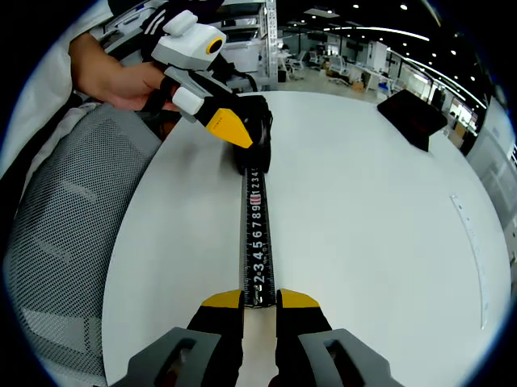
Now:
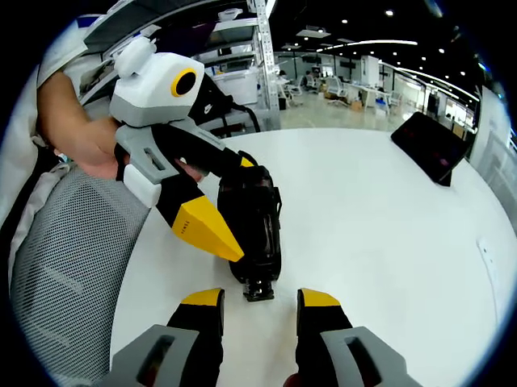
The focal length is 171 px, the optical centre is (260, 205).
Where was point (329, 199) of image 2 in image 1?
[312, 136]
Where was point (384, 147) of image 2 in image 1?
[368, 113]
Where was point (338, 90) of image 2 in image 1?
[341, 69]
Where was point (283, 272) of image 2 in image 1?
[271, 173]
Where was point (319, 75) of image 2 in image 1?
[323, 53]
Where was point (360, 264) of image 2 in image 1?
[334, 176]
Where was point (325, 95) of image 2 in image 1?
[327, 72]
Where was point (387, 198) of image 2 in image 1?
[362, 143]
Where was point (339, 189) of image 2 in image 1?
[321, 131]
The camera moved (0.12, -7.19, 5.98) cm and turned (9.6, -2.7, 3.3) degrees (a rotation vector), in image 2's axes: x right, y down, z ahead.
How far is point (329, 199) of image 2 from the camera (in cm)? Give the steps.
Match in image 1: (312, 136)
Lens distortion: too large to triangulate
Estimated depth ≈ 22.4 cm
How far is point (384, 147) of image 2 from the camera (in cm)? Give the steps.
Match in image 1: (368, 113)
Lens distortion: too large to triangulate
Estimated depth ≈ 32.7 cm
